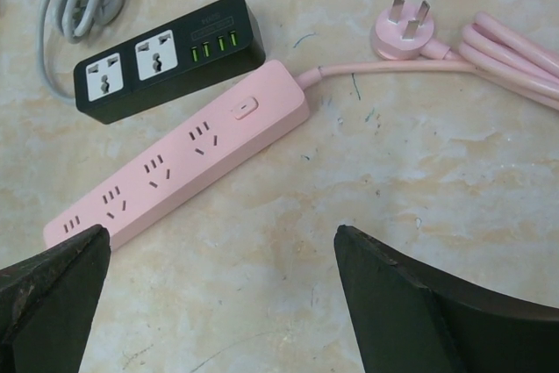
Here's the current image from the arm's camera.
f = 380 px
For horizontal alignment with the stationary gripper, must the black power strip be moved to the left?
A) No
B) Yes
A

Is the end effector's horizontal position to the left of the plug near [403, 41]?
A) No
B) Yes
B

